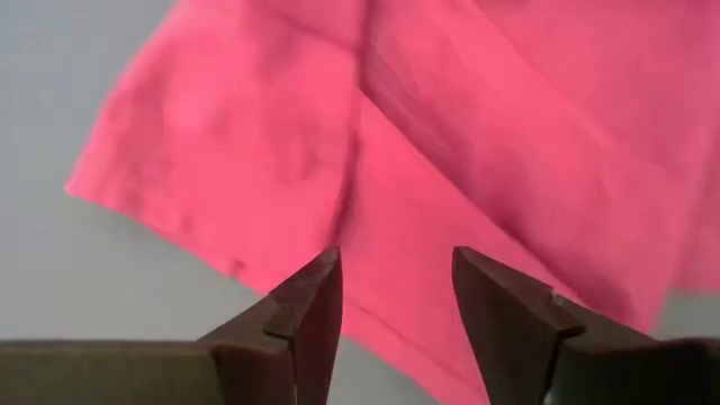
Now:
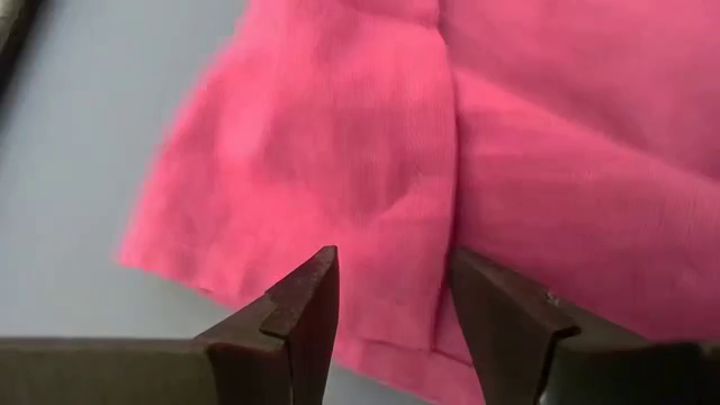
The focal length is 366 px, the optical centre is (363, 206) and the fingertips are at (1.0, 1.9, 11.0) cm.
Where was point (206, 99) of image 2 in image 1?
[152, 66]
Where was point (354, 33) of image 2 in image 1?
[290, 45]
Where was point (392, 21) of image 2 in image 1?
[320, 40]
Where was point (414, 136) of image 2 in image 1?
[325, 140]
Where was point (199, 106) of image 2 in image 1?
[146, 71]
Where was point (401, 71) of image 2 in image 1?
[322, 85]
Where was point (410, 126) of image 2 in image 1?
[322, 131]
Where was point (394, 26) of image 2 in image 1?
[321, 44]
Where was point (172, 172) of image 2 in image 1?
[120, 124]
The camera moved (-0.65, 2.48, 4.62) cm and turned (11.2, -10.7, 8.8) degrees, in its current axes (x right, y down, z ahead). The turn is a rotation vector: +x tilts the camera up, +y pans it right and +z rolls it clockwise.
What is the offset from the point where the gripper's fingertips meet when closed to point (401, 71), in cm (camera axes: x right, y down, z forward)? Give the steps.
Same point in image 1: (322, 85)
Lens distortion: small
Corrected for the turn = (322, 85) rotated by (-11.2, 10.7, -8.8) degrees = (379, 163)
Shift in y = 163 - 71 = 92 px
Pixels from centre = 163 - 206 = -43 px
Depth = (focal length * move down - pixels from centre * move ahead) / shift = (366 * 2.48 - (-43) * 4.62) / 92 = (907.68 - (-198.66)) / 92 = 1106.34 / 92 = 12.0 cm
Right of the camera = (x - centre x) * depth / focal length = (401 - 363) * 12.0 / 366 = 1.2 cm
Down from the camera = (y - centre y) * depth / focal length = (71 - 206) * 12.0 / 366 = -4.4 cm
From the fingertips = (right, down, depth) - fingertips = (1.2, -4.4, 12.0) - (1.0, 1.9, 11.0) = (0.2, -6.3, 1.0) cm
Between the fingers? no
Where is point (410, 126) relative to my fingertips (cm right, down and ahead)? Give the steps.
Same point in image 1: (322, 131)
Lens distortion: small
Corrected for the turn = (322, 131) rotated by (-11.2, 10.7, -8.8) degrees = (385, 205)
Shift in y = 205 - 126 = 79 px
Pixels from centre = 205 - 206 = -1 px
Depth = (focal length * move down - pixels from centre * move ahead) / shift = (366 * 2.48 - (-1) * 4.62) / 79 = (907.68 - (-4.62)) / 79 = 912.3 / 79 = 11.5 cm
Right of the camera = (x - centre x) * depth / focal length = (410 - 363) * 11.5 / 366 = 1.5 cm
Down from the camera = (y - centre y) * depth / focal length = (126 - 206) * 11.5 / 366 = -2.5 cm
From the fingertips = (right, down, depth) - fingertips = (1.5, -2.5, 11.5) - (1.0, 1.9, 11.0) = (0.5, -4.4, 0.5) cm
Between the fingers? no
